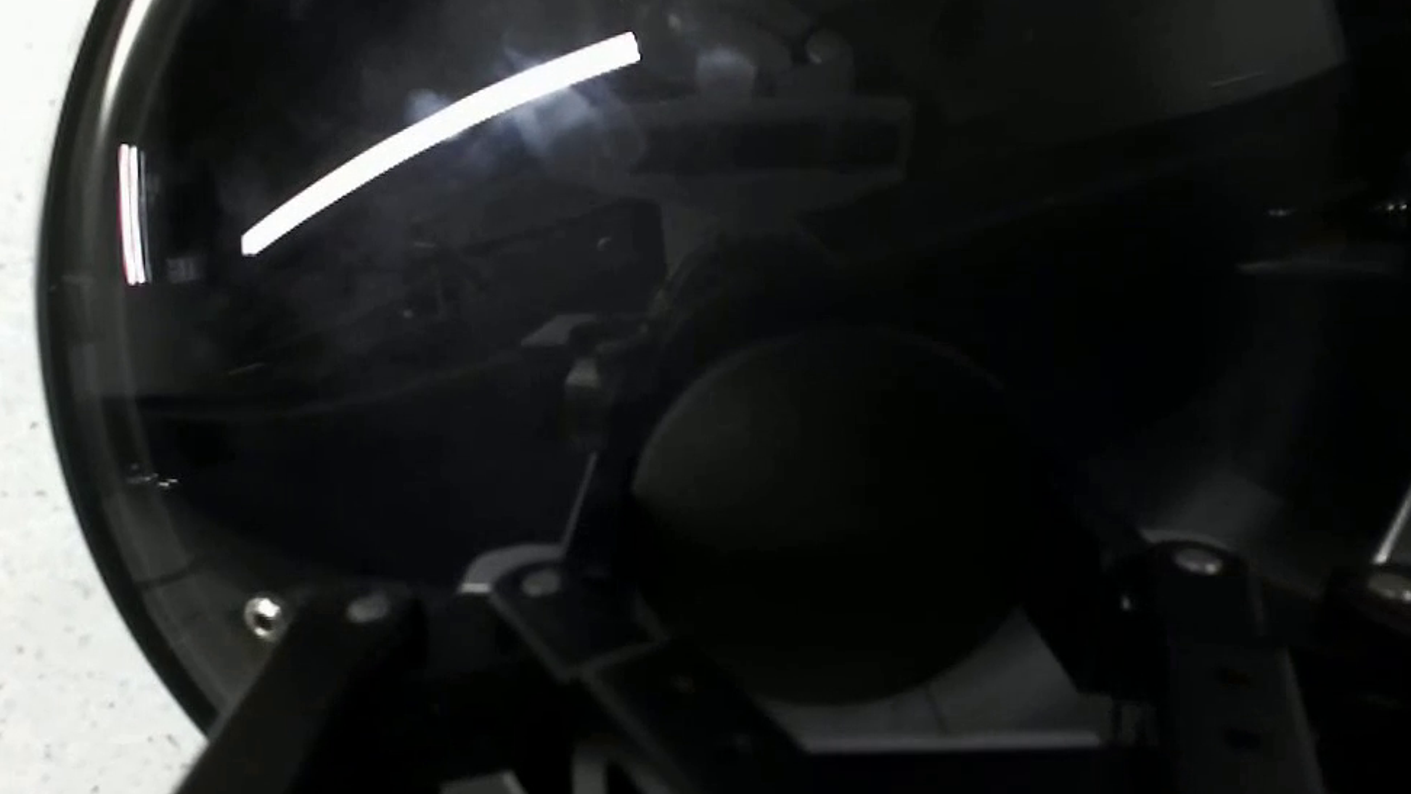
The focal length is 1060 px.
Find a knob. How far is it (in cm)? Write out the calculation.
Location: (829, 520)
Endpoints: (808, 335), (853, 698)
Apparent span = √((853 − 808)² + (698 − 335)²) = 366 px
True span ≈ 5.1 cm
Distance from the camera = focal length × true span / apparent span = 1060 × 5.1 / 366 = 14.8 cm
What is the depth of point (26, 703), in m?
0.299
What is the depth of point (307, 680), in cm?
10.4
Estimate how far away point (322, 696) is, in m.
0.101
